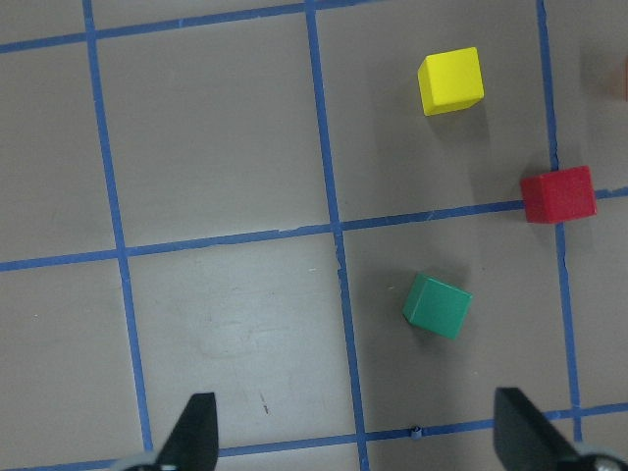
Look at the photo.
**Question:** What distance is the spot at pixel [258, 361] from the camera at? In m, please.
**Answer:** 0.51 m

**Question:** Please report the distance between the lens and the spot at pixel [536, 314]. In m, please.
**Answer:** 0.50 m

**Question:** How far from the camera would you say the spot at pixel [104, 80] is? In m, please.
**Answer:** 0.49 m

**Question:** From the spot at pixel [183, 266], how far is the spot at pixel [258, 361]? In m, please.
**Answer:** 0.14 m

**Question:** Find the distance between the spot at pixel [283, 374] and the camera. In m, please.
**Answer:** 0.51 m

**Question:** Is the spot at pixel [593, 148] in excess of 0.25 m from the lens? Reply YES or NO.
**Answer:** YES

